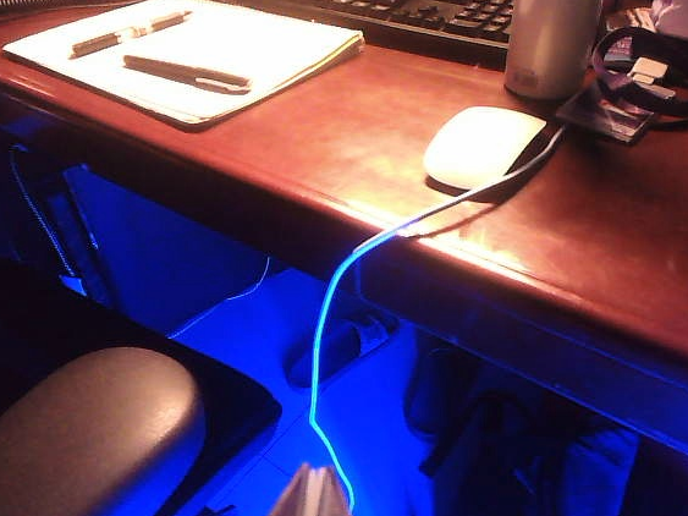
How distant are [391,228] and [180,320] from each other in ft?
3.643

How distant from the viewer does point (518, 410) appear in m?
1.126

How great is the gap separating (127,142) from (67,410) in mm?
224

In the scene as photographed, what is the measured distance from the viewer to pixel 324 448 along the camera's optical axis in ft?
3.696

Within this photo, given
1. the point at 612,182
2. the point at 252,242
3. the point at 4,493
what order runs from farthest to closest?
the point at 252,242, the point at 612,182, the point at 4,493

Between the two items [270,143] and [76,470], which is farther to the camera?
[270,143]

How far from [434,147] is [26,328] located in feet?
1.527

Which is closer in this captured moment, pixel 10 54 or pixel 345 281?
pixel 345 281

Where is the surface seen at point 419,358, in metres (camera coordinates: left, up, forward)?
(-0.174, -0.232, 1.267)

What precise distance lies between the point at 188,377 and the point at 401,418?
91.0cm

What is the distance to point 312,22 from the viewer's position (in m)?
0.605

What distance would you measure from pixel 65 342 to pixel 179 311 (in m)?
0.756

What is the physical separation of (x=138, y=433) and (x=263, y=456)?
0.883m

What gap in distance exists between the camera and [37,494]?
0.871 ft

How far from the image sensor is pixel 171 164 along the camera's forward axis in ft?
1.382

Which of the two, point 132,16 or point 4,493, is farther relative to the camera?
point 132,16

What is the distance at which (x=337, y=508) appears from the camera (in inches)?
3.21

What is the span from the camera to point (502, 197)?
34.3cm

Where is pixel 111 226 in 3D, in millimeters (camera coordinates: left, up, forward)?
(443, 60, 1089)

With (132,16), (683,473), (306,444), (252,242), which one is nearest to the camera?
(252,242)

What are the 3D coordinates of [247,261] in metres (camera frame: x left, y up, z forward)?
(0.241, -0.008, 1.402)

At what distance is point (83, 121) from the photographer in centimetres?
47.3

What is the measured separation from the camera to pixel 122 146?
45.0cm
